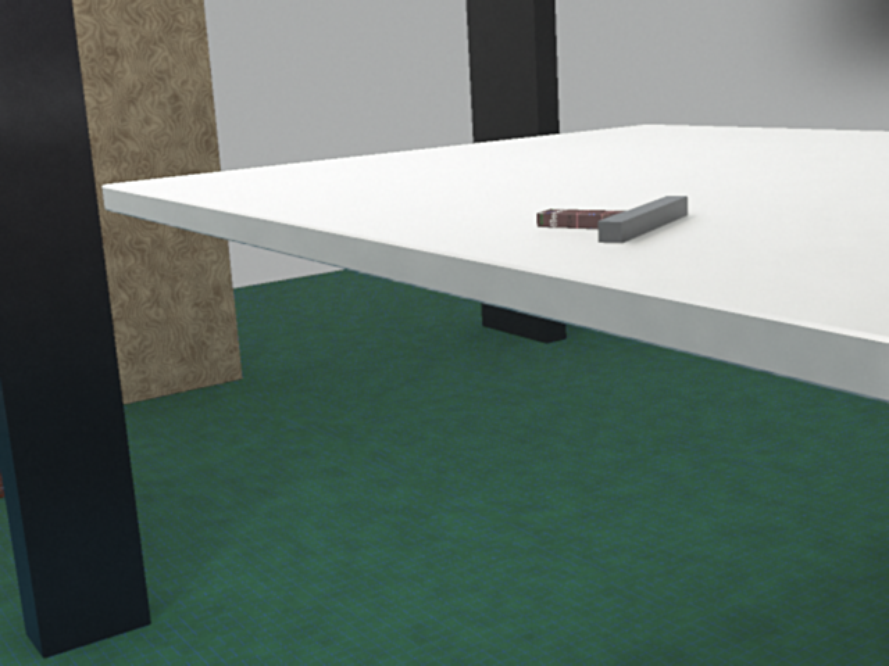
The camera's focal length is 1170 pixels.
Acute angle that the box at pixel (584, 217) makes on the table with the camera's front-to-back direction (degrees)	57
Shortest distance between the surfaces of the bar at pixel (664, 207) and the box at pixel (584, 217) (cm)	0.7
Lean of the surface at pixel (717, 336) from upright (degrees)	0
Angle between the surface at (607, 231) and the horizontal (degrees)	90
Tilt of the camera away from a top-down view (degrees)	76
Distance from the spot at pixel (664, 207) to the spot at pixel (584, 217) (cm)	5.9
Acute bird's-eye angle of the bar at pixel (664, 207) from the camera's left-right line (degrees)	59
